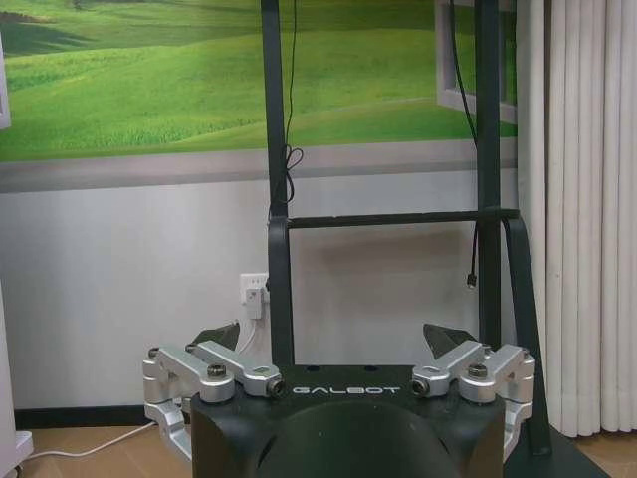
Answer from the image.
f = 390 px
Is the separation between pixel 245,221 and the camera under 20 inches? Answer: no
Is the separation between the white plug @ 257,296 and the camera under 90 inches? Answer: yes
Is the separation between pixel 229,192 and the camera under 20 inches? Answer: no
Is the separation between pixel 136,51 and the camera under 60 inches? Answer: yes
Is the separation between pixel 371,288 and the camera under 90 inches? Answer: yes
Is the separation between pixel 472,188 and the camera under 30 inches? Answer: no
